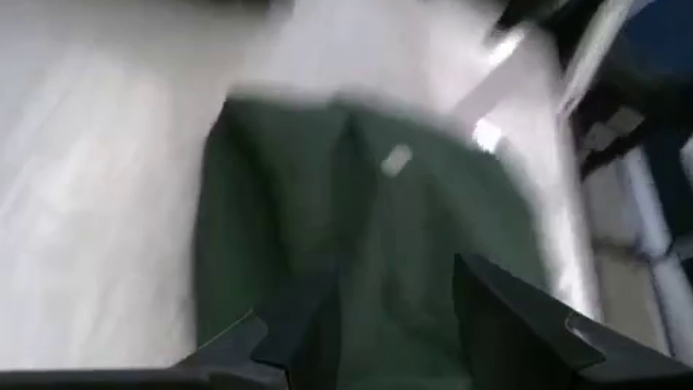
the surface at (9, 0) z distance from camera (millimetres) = 258
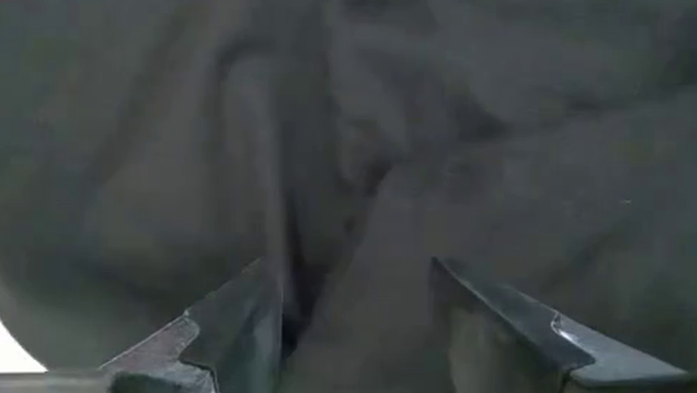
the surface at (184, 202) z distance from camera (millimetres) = 150
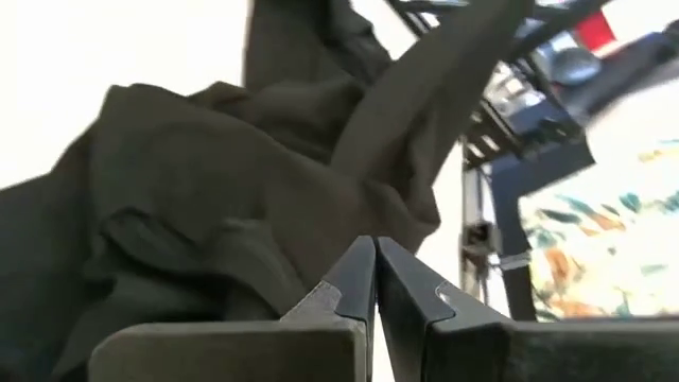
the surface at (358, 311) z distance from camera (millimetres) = 62
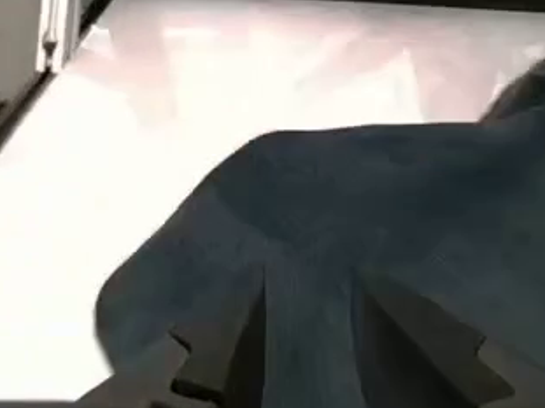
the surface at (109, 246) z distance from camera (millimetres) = 277
